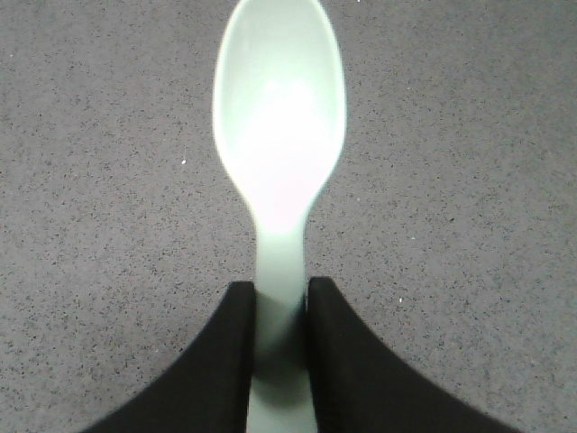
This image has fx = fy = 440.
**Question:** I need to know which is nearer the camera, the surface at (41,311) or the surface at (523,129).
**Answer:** Of the surface at (41,311) and the surface at (523,129), the one in front from the camera's view is the surface at (41,311).

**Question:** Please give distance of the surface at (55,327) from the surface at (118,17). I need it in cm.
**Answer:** The estimated distance from the surface at (118,17) to the surface at (55,327) is 40.6 cm.

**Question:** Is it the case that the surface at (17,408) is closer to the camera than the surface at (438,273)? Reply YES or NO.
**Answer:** YES

